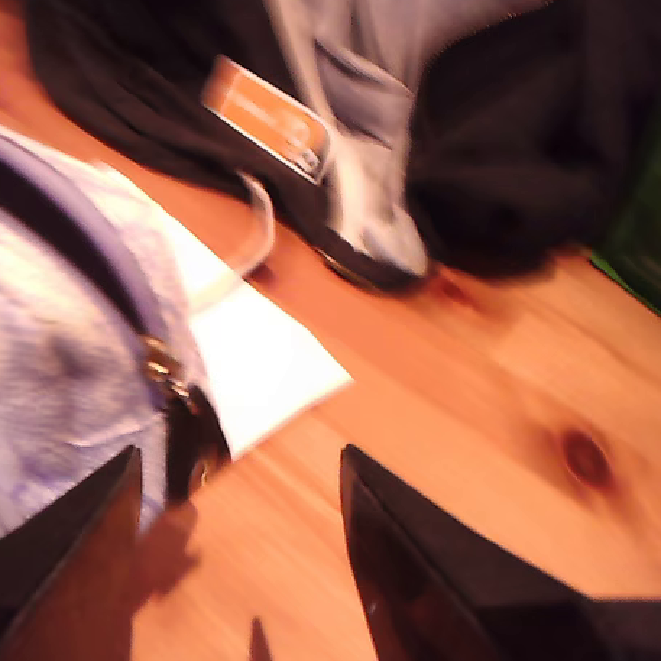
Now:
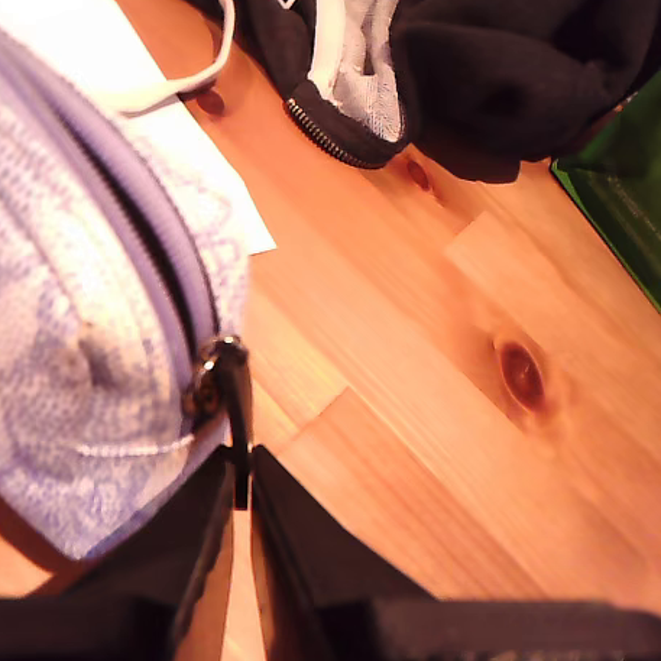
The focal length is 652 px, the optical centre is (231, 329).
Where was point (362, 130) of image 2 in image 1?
[393, 271]
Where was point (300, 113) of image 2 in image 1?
[338, 267]
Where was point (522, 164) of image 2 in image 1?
[560, 262]
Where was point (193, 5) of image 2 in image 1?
[240, 200]
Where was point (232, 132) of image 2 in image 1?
[286, 296]
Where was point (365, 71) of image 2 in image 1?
[388, 221]
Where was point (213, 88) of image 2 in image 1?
[265, 264]
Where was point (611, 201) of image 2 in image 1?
[650, 278]
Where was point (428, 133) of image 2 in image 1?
[457, 257]
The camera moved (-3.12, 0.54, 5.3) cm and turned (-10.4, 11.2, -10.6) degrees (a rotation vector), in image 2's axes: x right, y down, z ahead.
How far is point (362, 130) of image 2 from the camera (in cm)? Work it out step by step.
Match in image 1: (393, 271)
Lens distortion: small
With the camera's turn undone = (393, 271) rotated by (10.4, -11.2, 10.6) degrees = (284, 172)
Parallax in x = 284 - 362 = -78 px
Pixels from centre = 284 - 231 = 53 px
Depth = (focal length * move right - pixels from centre * move ahead) / parallax = (652 * (-3.12) - 53 * 5.3) / (-78) = (-2034.24 - 280.9) / (-78) = -2315.14 / (-78) = 29.7 cm
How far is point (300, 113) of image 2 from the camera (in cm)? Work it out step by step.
Match in image 1: (338, 267)
Lens distortion: small
With the camera's turn undone = (338, 267) rotated by (10.4, -11.2, 10.6) degrees = (232, 156)
Parallax in x = 232 - 300 = -68 px
Pixels from centre = 232 - 231 = 1 px
Depth = (focal length * move right - pixels from centre * move ahead) / parallax = (652 * (-3.12) - 1 * 5.3) / (-68) = (-2034.24 - 5.3) / (-68) = -2039.54 / (-68) = 30.0 cm
